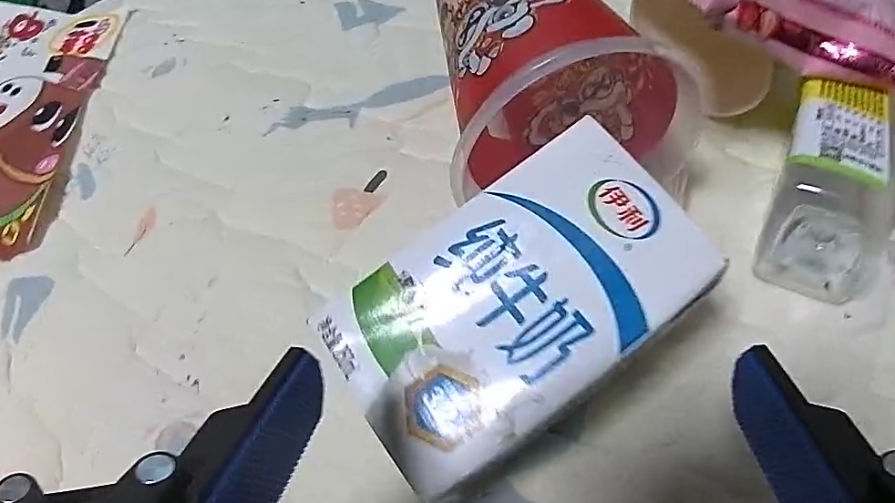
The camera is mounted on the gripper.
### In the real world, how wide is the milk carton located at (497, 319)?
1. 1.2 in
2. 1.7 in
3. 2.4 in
3

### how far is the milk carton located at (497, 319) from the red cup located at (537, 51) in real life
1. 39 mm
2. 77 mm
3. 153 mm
2

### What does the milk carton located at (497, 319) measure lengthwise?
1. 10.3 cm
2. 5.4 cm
1

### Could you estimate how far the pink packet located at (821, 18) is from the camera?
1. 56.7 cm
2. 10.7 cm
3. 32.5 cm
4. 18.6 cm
4

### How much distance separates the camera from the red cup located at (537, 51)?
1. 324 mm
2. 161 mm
2

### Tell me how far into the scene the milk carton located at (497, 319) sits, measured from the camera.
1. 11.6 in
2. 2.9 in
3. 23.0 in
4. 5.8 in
4

